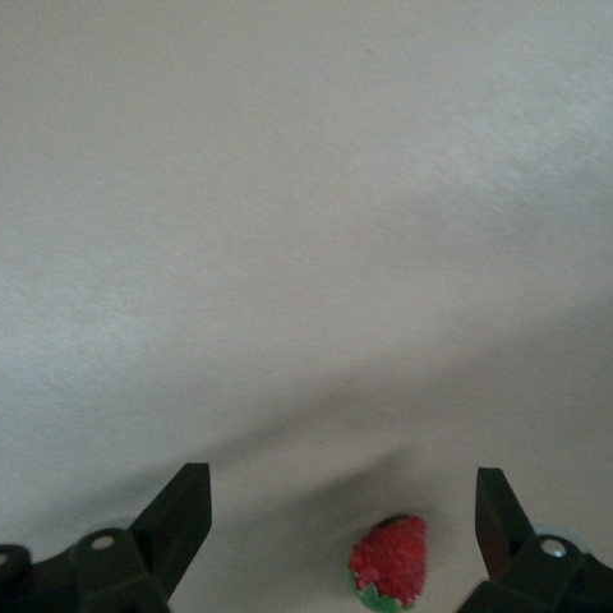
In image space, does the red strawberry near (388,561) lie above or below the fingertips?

below

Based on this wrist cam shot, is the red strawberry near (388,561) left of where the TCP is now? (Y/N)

N

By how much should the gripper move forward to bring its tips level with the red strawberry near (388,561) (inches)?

0.8in

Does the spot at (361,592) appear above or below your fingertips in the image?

below

